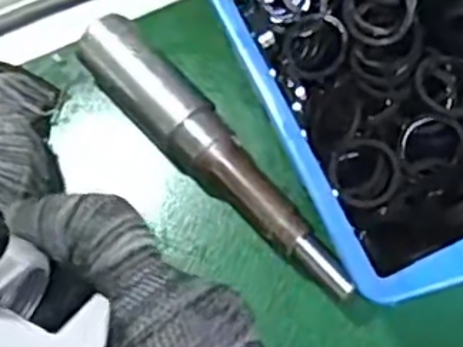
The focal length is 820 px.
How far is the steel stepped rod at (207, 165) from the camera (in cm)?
37.7
